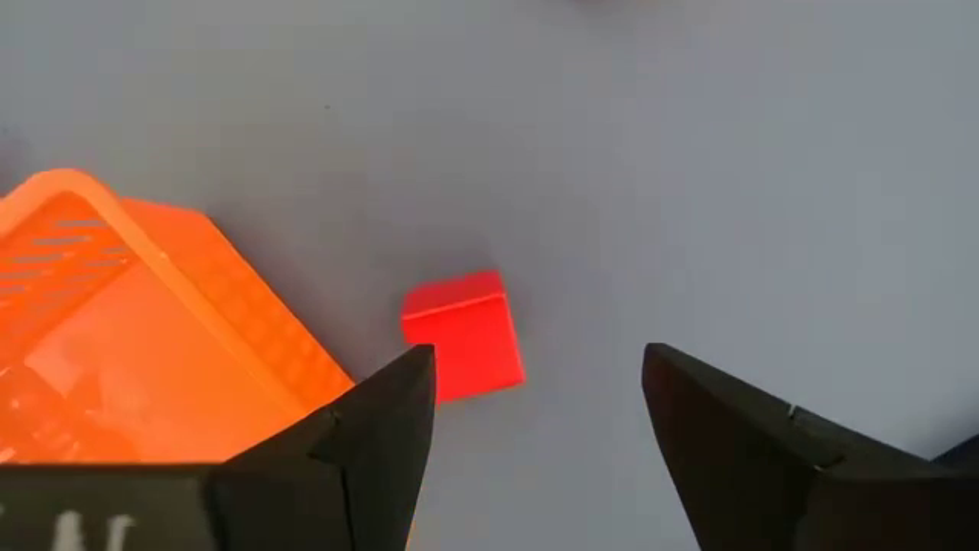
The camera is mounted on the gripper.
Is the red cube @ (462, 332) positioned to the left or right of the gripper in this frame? Left, that's it.
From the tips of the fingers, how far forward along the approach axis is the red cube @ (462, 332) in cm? 2.9 cm forward.
